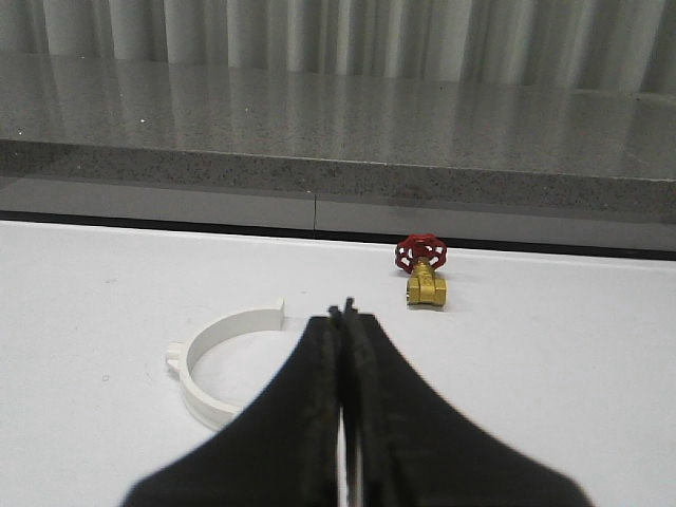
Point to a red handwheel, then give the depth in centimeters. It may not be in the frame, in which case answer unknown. [421, 242], 51.3 cm
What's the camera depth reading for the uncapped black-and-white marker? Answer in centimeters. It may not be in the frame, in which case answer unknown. unknown
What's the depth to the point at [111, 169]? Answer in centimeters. 57.9
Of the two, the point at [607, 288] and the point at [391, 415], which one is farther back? point at [607, 288]
